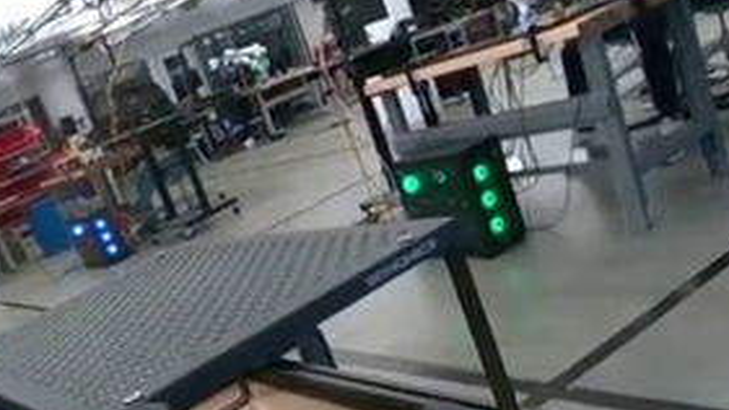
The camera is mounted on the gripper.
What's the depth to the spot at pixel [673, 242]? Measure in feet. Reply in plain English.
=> Estimated at 10.4ft.
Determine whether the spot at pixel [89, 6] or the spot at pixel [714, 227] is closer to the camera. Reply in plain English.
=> That's the spot at pixel [714, 227].
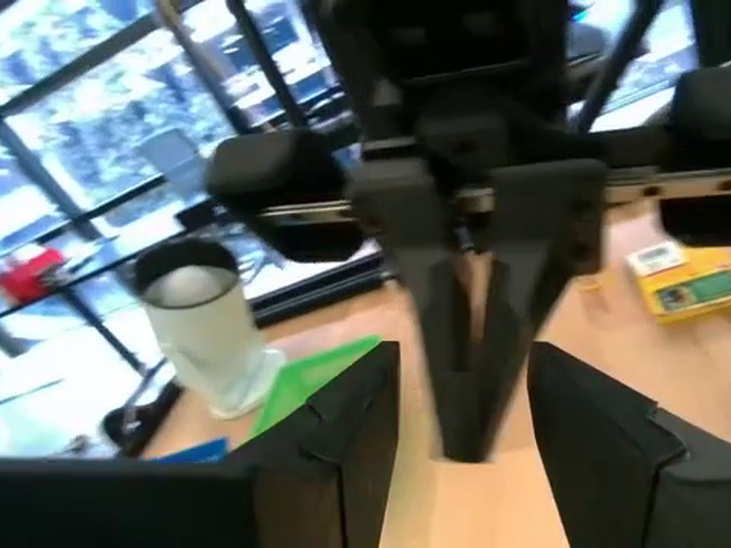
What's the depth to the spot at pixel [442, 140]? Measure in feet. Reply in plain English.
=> Estimated at 0.5ft.
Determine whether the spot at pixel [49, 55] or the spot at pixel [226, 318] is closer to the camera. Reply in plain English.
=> That's the spot at pixel [226, 318].
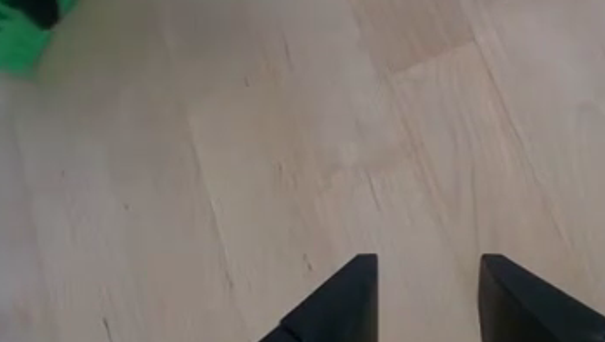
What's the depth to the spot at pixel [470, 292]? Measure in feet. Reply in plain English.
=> Estimated at 0.7ft.
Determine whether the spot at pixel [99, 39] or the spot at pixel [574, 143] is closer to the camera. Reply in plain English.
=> That's the spot at pixel [574, 143].
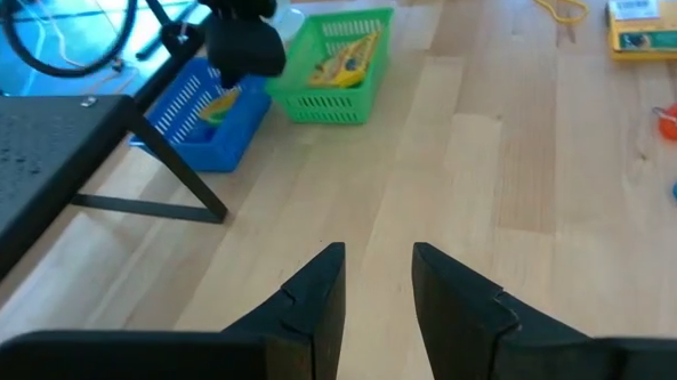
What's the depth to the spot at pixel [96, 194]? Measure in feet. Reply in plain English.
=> Estimated at 1.5ft.
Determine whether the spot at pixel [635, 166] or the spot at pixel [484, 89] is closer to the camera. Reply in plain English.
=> That's the spot at pixel [635, 166].
